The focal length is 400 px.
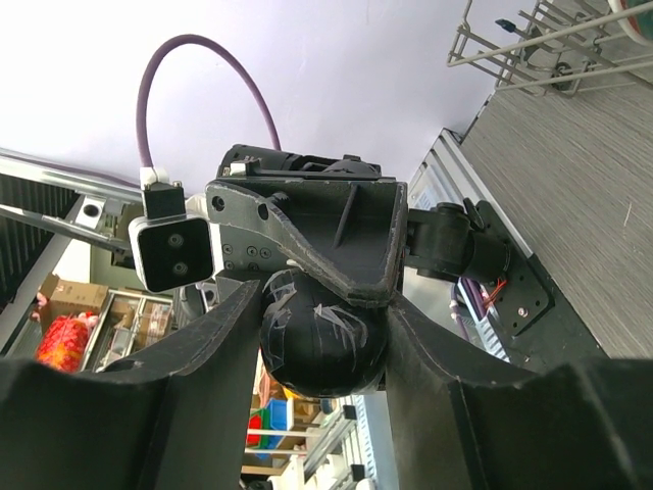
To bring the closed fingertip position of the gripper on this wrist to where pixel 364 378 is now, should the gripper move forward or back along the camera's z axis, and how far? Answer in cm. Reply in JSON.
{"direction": "back", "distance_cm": 3.0}

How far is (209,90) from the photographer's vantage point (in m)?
0.646

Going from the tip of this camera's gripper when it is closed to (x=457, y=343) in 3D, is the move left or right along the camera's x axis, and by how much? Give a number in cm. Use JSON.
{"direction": "right", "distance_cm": 3.2}

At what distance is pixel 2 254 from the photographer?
358.2cm

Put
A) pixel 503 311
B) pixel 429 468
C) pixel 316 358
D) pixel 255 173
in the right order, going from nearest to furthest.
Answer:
pixel 429 468 < pixel 316 358 < pixel 255 173 < pixel 503 311

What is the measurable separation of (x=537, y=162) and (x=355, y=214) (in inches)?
16.14

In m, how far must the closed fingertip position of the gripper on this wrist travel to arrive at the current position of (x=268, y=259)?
0.079

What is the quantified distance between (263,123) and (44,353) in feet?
12.427

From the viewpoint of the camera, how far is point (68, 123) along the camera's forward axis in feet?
2.162

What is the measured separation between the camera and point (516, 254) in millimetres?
491

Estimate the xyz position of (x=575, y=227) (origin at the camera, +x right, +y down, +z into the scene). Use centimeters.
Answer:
(26.9, -1.9, 42.9)

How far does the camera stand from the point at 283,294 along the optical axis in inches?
5.40

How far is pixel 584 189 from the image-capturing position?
0.430 metres

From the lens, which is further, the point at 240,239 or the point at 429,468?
the point at 240,239

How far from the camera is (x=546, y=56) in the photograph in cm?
46.9

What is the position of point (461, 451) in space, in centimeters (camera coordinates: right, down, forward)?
(2.1, 3.3, 6.3)

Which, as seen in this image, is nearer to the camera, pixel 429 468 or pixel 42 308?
pixel 429 468

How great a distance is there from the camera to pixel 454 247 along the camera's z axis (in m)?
0.452

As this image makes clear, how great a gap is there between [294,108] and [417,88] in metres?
0.212

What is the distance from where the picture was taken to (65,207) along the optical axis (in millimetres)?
3774

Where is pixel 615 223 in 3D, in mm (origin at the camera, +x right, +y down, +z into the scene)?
(283, -21, 388)

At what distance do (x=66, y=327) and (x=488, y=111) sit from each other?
4.063 metres

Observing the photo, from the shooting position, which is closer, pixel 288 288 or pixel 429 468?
pixel 429 468

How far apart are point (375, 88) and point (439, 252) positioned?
1.152 feet

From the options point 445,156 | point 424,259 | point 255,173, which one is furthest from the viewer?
point 445,156

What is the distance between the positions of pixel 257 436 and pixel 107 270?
2685 mm

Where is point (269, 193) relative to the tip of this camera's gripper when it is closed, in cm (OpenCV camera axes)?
(-2.7, -4.4, 5.3)
